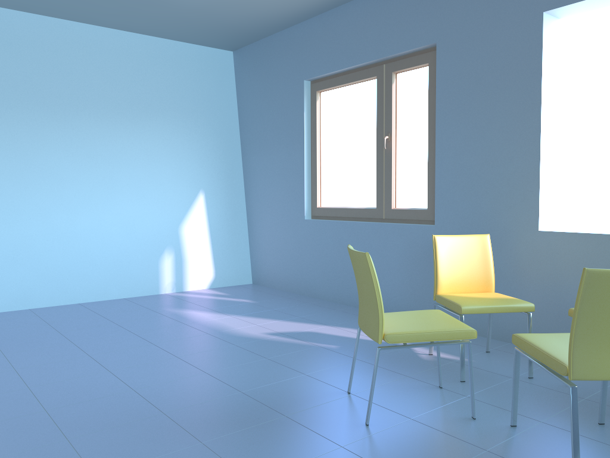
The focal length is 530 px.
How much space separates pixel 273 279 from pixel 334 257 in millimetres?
973

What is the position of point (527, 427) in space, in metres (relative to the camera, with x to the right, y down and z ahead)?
(0.89, 0.79, 2.11)

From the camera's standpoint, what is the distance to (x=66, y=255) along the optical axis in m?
4.56

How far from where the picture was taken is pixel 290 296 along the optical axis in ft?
16.0

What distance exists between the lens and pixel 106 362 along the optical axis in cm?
296

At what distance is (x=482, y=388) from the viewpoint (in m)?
2.53

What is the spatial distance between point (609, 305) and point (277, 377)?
63.4 inches

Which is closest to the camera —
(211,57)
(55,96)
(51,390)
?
(51,390)

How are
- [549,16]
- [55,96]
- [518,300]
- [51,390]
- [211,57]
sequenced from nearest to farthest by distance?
1. [51,390]
2. [518,300]
3. [549,16]
4. [55,96]
5. [211,57]

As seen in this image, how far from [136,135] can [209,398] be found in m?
3.27

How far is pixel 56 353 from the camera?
3148mm

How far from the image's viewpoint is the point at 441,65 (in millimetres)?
3623

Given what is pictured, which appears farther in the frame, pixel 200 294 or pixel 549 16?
pixel 200 294

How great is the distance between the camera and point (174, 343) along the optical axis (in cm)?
334

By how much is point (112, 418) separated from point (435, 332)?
54.7 inches

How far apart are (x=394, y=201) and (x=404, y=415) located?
2.16 metres

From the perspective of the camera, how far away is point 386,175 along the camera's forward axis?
413 centimetres

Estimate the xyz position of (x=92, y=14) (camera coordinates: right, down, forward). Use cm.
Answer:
(-184, -185, 456)

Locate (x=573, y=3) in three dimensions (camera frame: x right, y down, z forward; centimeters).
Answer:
(148, -125, 292)

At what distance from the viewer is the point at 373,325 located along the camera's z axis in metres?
2.17

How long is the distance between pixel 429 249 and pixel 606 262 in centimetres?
119

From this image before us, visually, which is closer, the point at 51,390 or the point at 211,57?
the point at 51,390

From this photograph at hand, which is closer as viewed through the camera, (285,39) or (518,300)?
(518,300)
